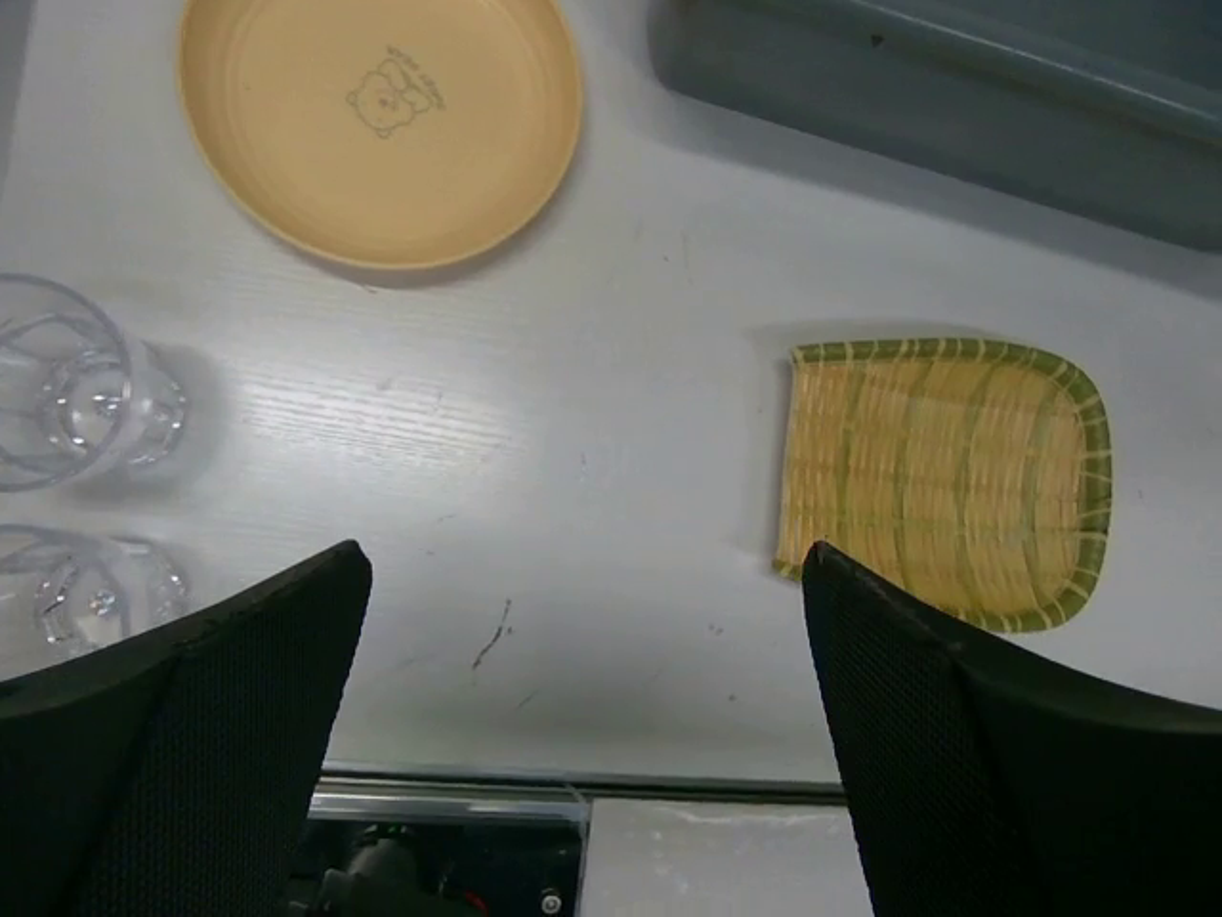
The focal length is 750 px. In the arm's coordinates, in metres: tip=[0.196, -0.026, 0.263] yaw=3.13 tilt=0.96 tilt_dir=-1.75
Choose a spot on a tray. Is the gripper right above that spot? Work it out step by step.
Tray: pixel (946, 480)
Spot straight below the gripper: (494, 525)
Offset right in the image ~ 0.270 m
Offset up in the image ~ 0.027 m
Image right, in the arm's axes = (cos(yaw), sin(yaw)) = (cos(3.13), sin(3.13)) = (-1.000, 0.012)
Image up, in the arm's axes = (-sin(yaw), cos(yaw)) = (-0.012, -1.000)
Move = offset right * image right + offset up * image up = 0.270 * (-1.000, 0.012) + 0.027 * (-0.012, -1.000) = (-0.270, -0.024) m
New position = tip + move = (0.196, -0.026) + (-0.270, -0.024) = (-0.074, -0.050) m
Length of the move = sqrt((-0.270)**2 + (-0.024)**2) = 0.271 m
Lined up (within 0.02 m)? 0.271 >= 0.02, so no
